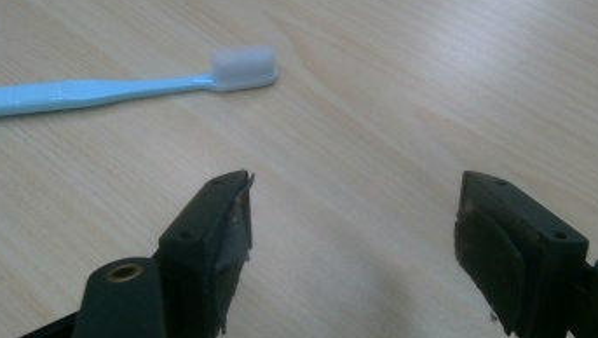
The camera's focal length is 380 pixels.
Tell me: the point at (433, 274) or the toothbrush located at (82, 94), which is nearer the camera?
That's the point at (433, 274).
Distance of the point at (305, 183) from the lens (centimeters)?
It's 15.2 centimeters away.
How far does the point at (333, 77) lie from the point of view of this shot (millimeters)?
About 181 millimeters.
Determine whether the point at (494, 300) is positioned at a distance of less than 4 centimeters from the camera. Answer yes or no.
no
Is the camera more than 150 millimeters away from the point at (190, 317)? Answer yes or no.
no
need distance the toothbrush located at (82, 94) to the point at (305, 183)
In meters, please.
Just about 0.098 meters.
